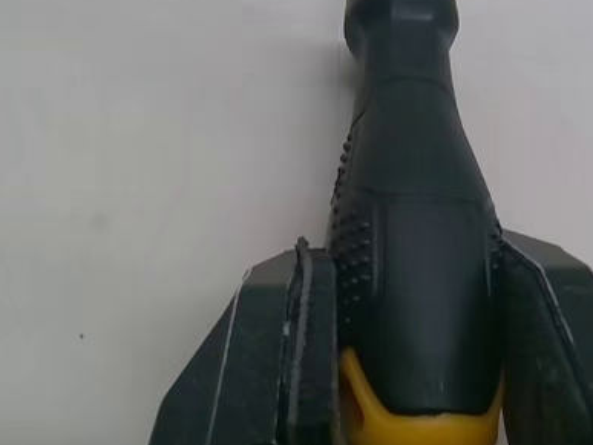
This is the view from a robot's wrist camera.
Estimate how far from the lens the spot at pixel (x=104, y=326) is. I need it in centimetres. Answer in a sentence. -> The range from the camera to the spot at pixel (x=104, y=326) is 10.6 centimetres.
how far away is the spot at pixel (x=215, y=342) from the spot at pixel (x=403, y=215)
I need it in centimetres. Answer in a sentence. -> Measured point to point, the spot at pixel (x=403, y=215) and the spot at pixel (x=215, y=342) are 3.2 centimetres apart.
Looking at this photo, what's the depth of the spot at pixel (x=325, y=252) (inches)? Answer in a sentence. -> Measured from the camera, the spot at pixel (x=325, y=252) is 3.2 inches away.
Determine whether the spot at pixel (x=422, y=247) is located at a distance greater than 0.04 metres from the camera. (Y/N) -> Y
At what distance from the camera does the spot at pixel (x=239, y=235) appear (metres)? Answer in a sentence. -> The spot at pixel (x=239, y=235) has a depth from the camera of 0.113 metres.
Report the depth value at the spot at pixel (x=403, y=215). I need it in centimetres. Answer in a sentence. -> From the lens, the spot at pixel (x=403, y=215) is about 8.2 centimetres away.
